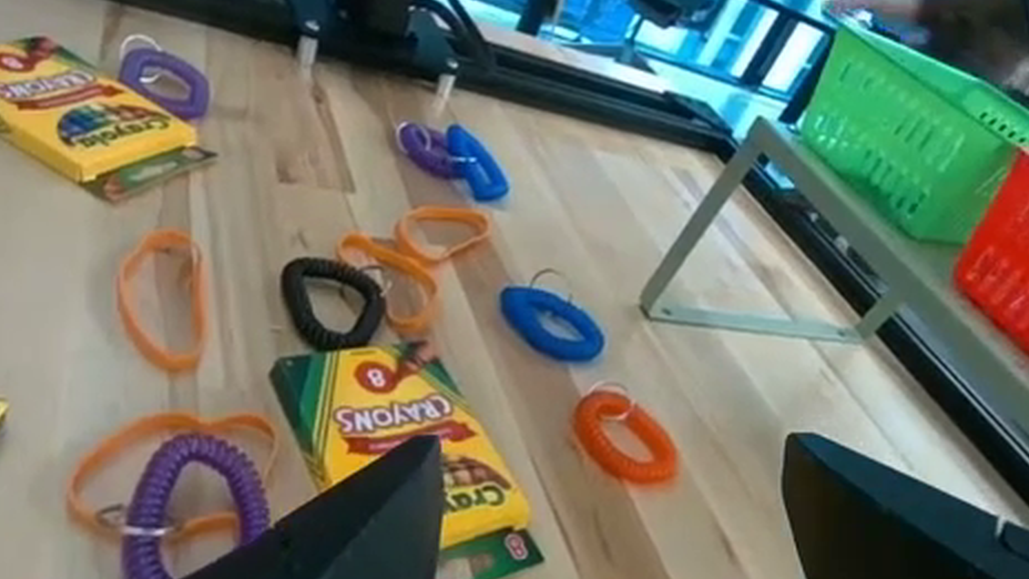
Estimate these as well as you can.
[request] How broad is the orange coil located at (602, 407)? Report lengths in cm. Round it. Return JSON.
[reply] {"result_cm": 6}
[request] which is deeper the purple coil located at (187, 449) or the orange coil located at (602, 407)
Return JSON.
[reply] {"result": "orange coil"}
